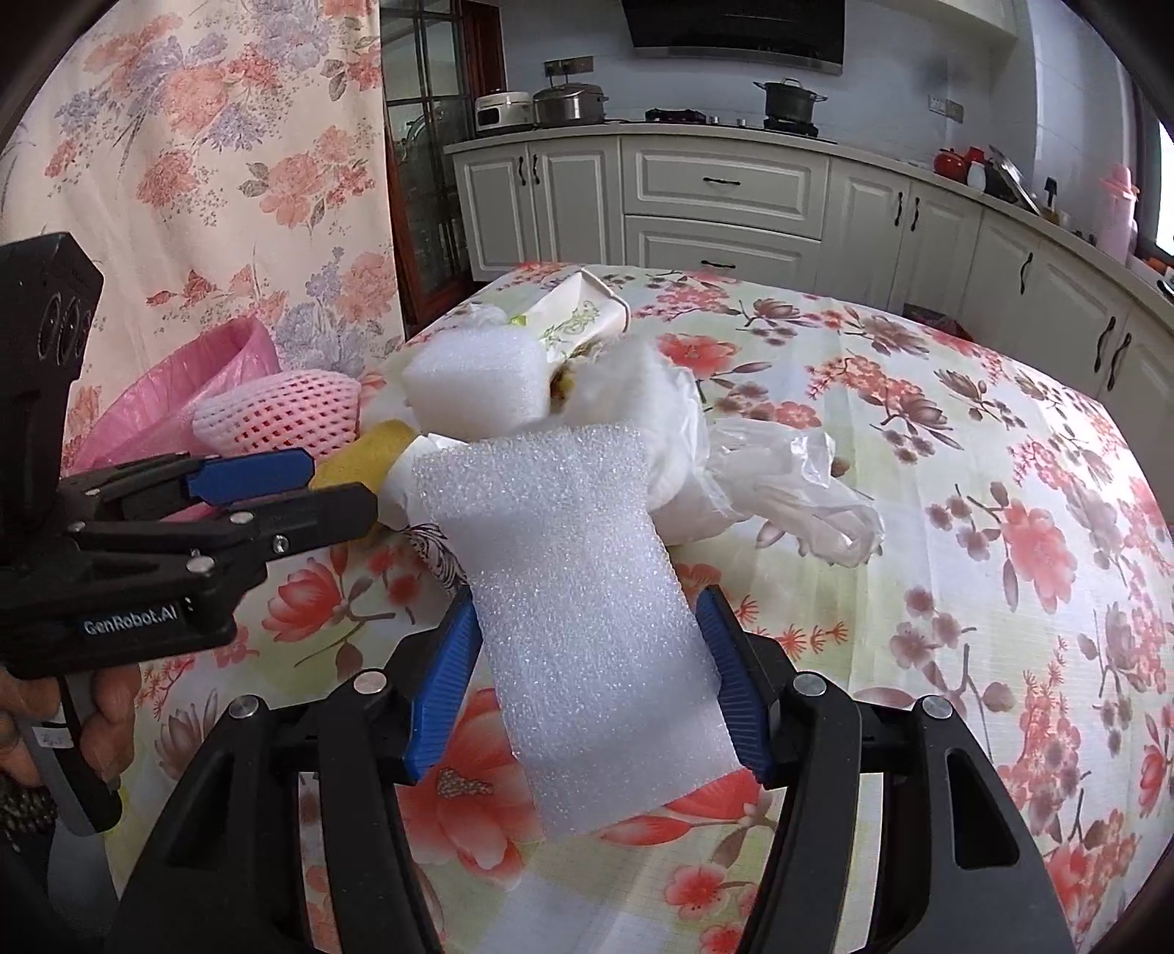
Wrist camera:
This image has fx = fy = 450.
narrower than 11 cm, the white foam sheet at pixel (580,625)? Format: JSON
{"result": true}

